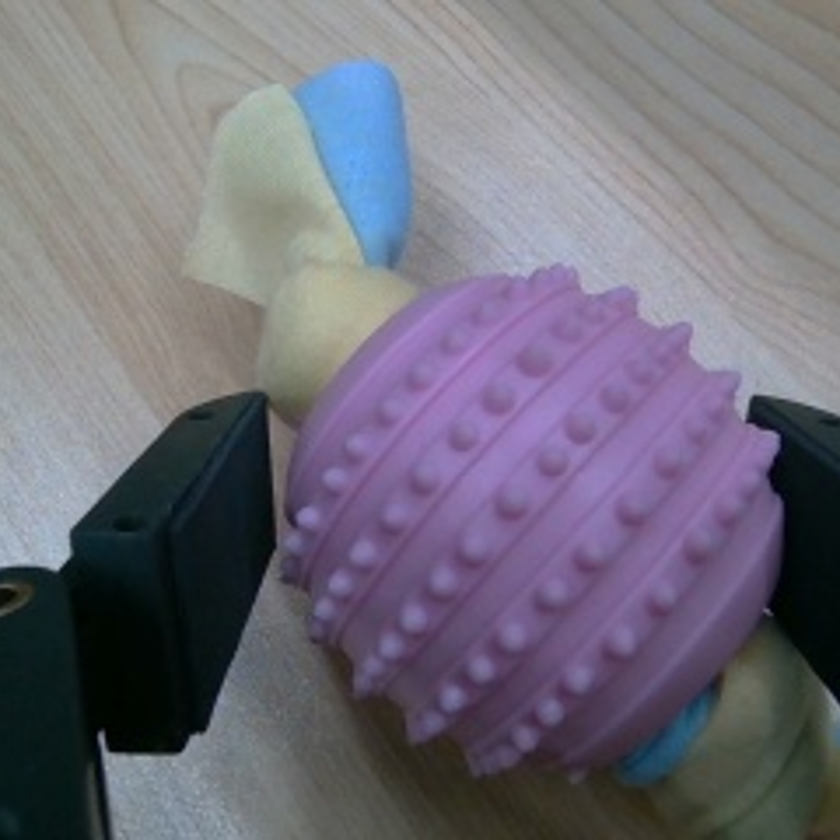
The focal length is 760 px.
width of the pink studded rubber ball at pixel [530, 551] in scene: 1.8 in
